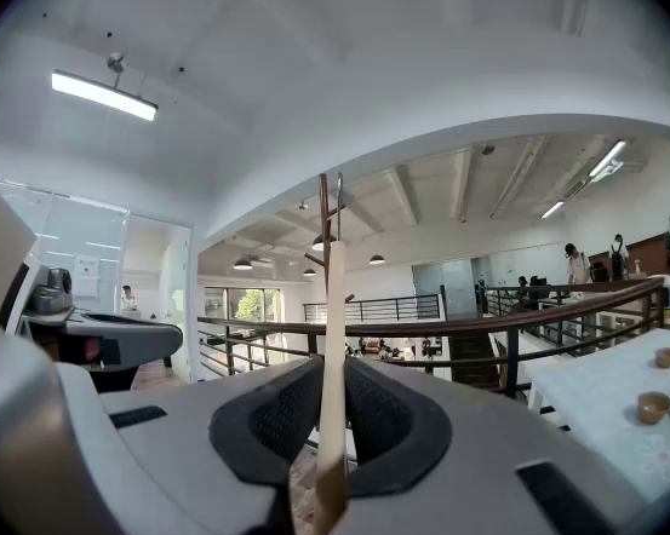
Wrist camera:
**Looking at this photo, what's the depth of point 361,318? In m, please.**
~6.70 m.

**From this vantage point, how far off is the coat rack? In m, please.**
~0.76 m.

